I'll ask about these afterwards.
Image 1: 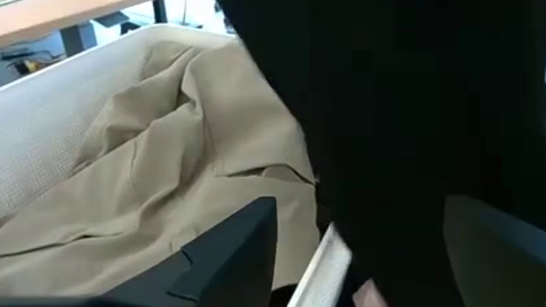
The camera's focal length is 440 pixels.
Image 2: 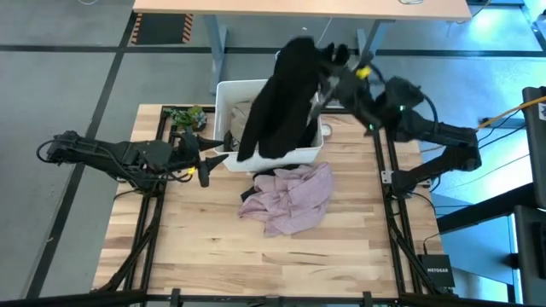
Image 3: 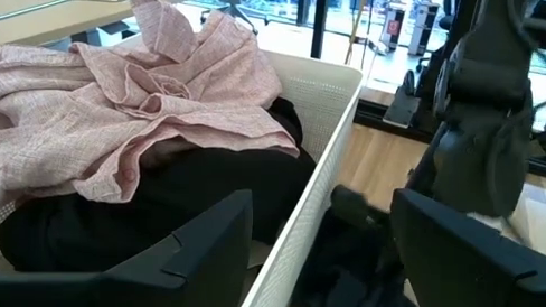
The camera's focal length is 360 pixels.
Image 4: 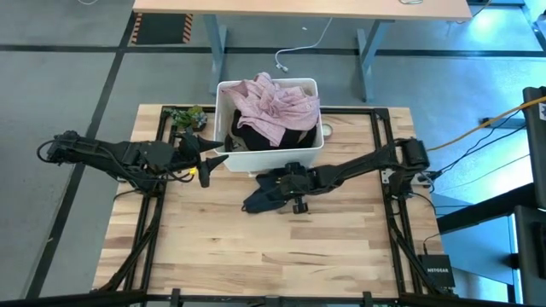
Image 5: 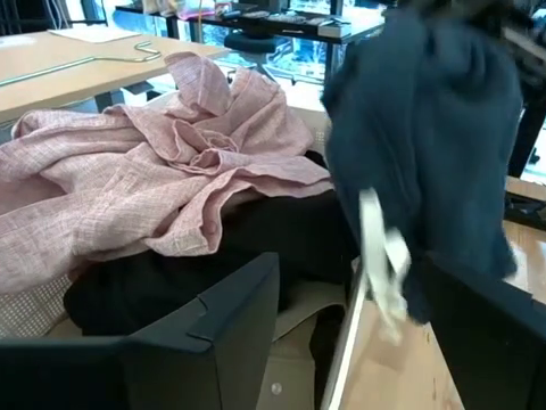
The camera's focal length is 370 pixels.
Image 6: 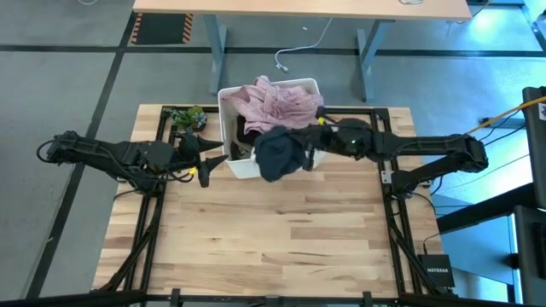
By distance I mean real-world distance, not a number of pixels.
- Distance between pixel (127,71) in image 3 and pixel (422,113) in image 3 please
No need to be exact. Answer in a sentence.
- I get 653 mm.
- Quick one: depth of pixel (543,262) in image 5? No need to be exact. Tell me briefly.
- Depth: 600 mm.
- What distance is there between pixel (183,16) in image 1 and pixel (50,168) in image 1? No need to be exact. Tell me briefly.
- Estimated: 2968 mm.
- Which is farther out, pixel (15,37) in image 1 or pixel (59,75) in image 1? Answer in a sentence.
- Pixel (15,37) in image 1 is the farther one.
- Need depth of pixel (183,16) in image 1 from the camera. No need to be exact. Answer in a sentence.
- Its depth is about 3176 mm.
